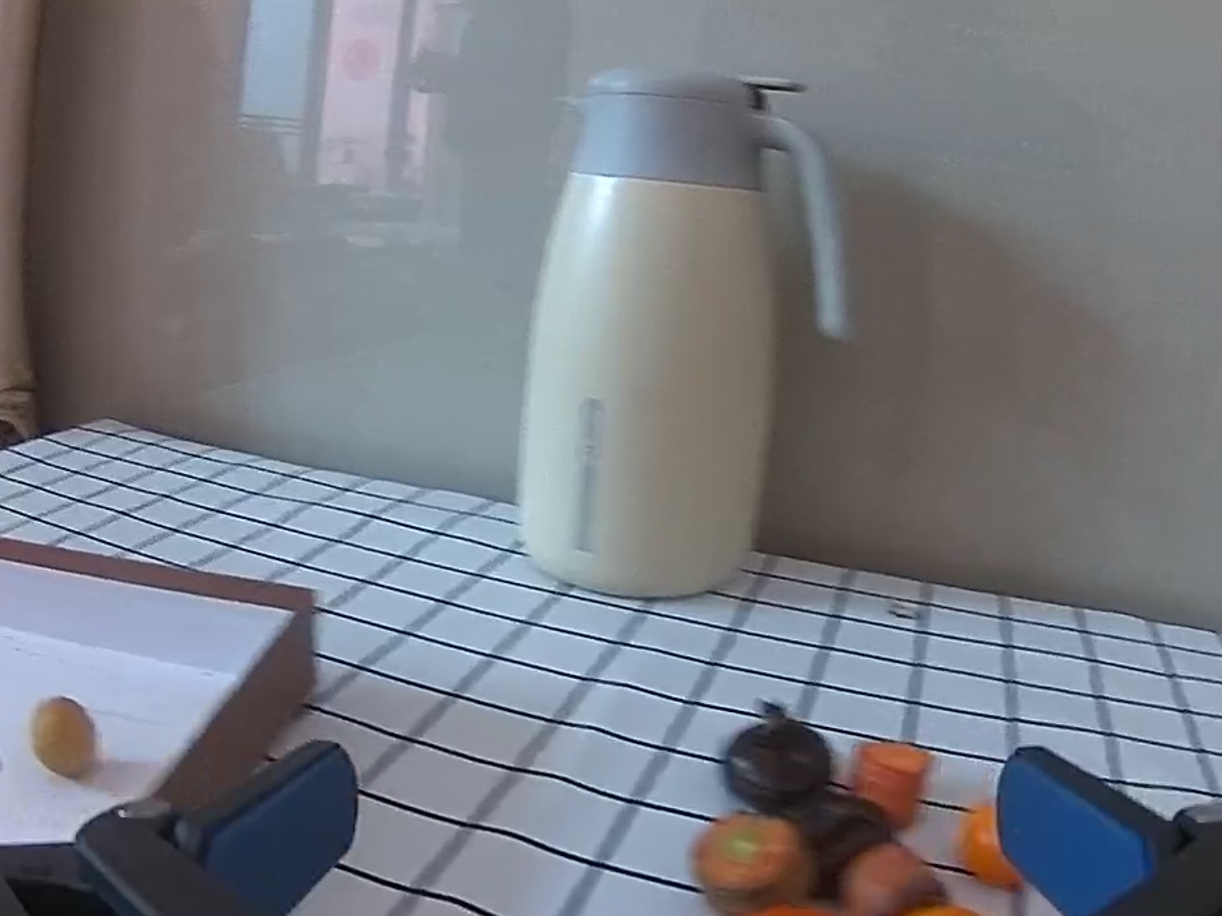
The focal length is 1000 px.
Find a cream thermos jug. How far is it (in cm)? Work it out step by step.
Location: (648, 349)
Edges: (660, 596), (715, 77)
Span in pixels = √((715 − 660)² + (596 − 77)²) = 522 px
Physical span ≈ 27.3 cm
Distance = focal length × physical span / span in pixels = 1000 × 27.3 / 522 = 52.3 cm
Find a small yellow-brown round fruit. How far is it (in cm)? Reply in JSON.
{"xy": [64, 734], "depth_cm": 30.5}
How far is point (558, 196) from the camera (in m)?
0.621
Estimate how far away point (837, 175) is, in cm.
56.9
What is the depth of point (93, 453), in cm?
66.8
